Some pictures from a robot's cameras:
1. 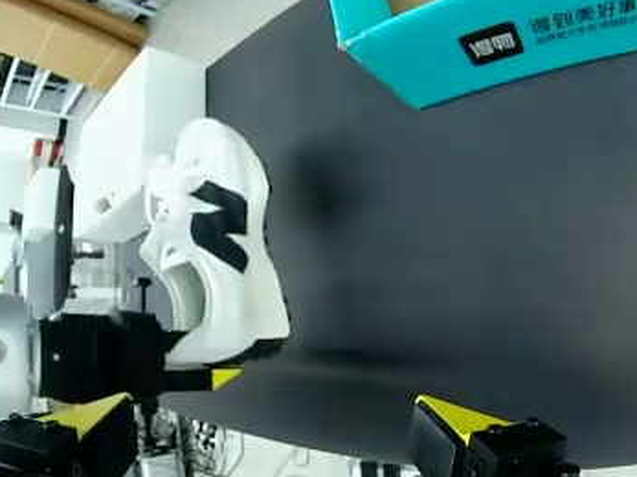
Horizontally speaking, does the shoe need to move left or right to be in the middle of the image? Right.
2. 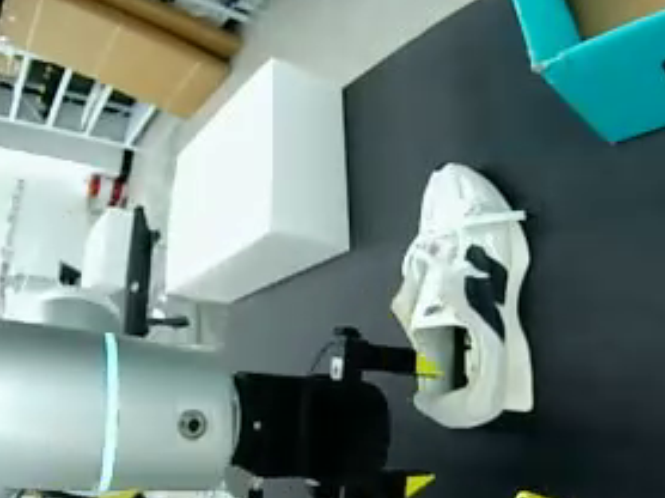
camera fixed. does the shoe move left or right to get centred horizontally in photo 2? Left.
